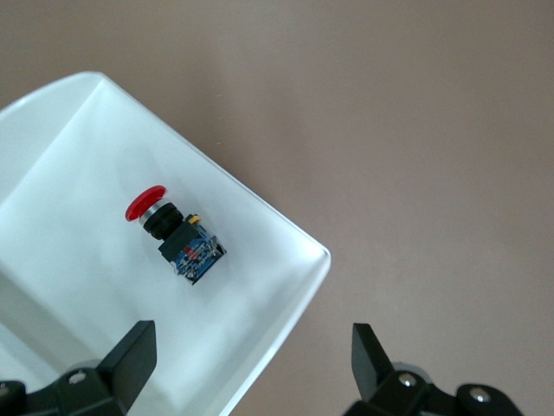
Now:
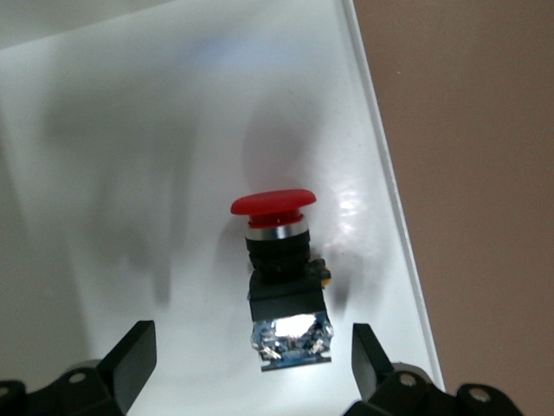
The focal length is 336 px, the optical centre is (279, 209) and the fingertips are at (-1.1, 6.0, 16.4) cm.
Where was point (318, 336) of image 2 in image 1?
[207, 246]
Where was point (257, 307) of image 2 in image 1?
[166, 253]
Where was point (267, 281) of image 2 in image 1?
[164, 238]
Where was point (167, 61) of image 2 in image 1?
[60, 178]
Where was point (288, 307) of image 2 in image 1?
[181, 242]
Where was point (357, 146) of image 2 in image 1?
[175, 149]
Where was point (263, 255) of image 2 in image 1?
[152, 227]
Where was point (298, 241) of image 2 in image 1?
[164, 208]
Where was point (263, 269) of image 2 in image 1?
[157, 234]
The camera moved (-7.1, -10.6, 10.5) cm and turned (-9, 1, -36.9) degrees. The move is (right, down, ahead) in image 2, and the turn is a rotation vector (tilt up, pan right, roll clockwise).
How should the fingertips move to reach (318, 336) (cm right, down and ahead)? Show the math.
In image 1: (207, 246)
Lens distortion: small
Without the rotation = (207, 246) rotated by (9, -1, 36.9) degrees = (209, 144)
Shift in y = 144 - 336 = -192 px
Pixels from centre = 144 - 209 = -65 px
Depth = (focal length * move down - pixels from centre * move ahead) / shift = (336 * (-10.6) - (-65) * 10.5) / (-192) = (-3561.6 - (-682.5)) / (-192) = -2879.1 / (-192) = 15.0 cm
Right of the camera = (x - centre x) * depth / focal length = (318 - 279) * 15.0 / 336 = 1.7 cm
Down from the camera = (y - centre y) * depth / focal length = (336 - 209) * 15.0 / 336 = 5.7 cm
Offset = (right, down, depth) - fingertips = (1.7, 5.7, 15.0) - (-1.1, 6.0, 16.4) = (2.8, -0.3, -1.4) cm
Between the fingers? maybe
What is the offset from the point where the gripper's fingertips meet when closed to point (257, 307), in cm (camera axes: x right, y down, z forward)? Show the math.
In image 1: (166, 253)
Lens distortion: small
Without the rotation = (166, 253) rotated by (9, -1, 36.9) degrees = (172, 124)
Shift in y = 124 - 307 = -183 px
Pixels from centre = 124 - 209 = -85 px
Depth = (focal length * move down - pixels from centre * move ahead) / shift = (336 * (-10.6) - (-85) * 10.5) / (-183) = (-3561.6 - (-892.5)) / (-183) = -2669.1 / (-183) = 14.6 cm
Right of the camera = (x - centre x) * depth / focal length = (257 - 279) * 14.6 / 336 = -1.0 cm
Down from the camera = (y - centre y) * depth / focal length = (307 - 209) * 14.6 / 336 = 4.3 cm
Offset = (right, down, depth) - fingertips = (-1.0, 4.3, 14.6) - (-1.1, 6.0, 16.4) = (0.1, -1.7, -1.8) cm
Between the fingers? no
